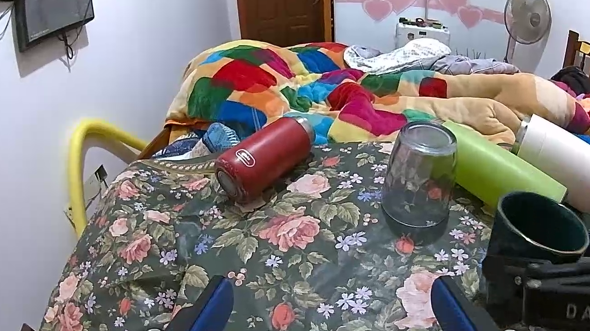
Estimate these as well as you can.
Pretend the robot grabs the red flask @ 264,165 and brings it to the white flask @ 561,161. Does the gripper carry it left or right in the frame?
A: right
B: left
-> A
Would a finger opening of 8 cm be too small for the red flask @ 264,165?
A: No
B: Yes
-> A
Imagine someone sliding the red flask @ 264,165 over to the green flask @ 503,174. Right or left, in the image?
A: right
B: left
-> A
